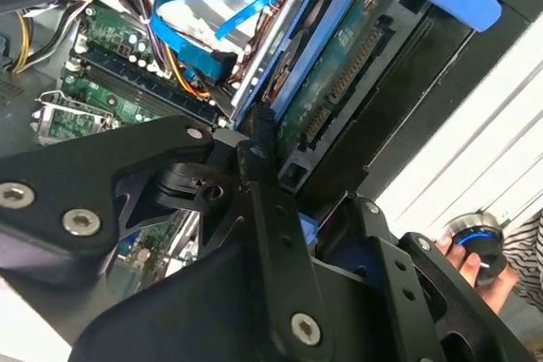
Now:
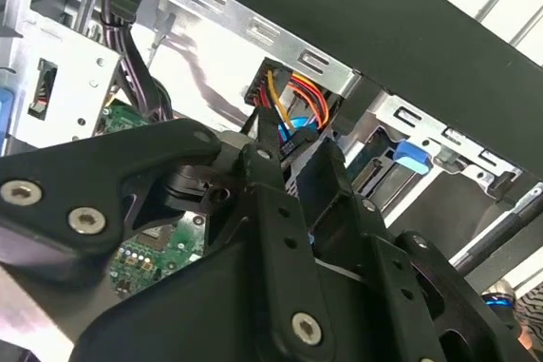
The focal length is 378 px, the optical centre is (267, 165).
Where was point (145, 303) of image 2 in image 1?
on the gripper
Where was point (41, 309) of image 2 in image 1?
on the gripper
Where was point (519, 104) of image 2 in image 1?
out of view
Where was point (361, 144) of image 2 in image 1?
out of view
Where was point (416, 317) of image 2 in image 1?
on the gripper
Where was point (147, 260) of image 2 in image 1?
hidden
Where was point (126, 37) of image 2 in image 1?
out of view
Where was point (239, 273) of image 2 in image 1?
on the gripper
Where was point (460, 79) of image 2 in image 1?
out of view
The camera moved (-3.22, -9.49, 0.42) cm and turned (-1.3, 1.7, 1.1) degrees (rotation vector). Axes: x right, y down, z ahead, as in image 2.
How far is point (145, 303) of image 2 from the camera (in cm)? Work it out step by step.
Same point in image 1: it moves with the camera, so can't triangulate
Depth ≈ 6.2 cm
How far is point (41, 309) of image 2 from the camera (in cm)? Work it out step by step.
Same point in image 1: it moves with the camera, so can't triangulate
Depth ≈ 6.0 cm
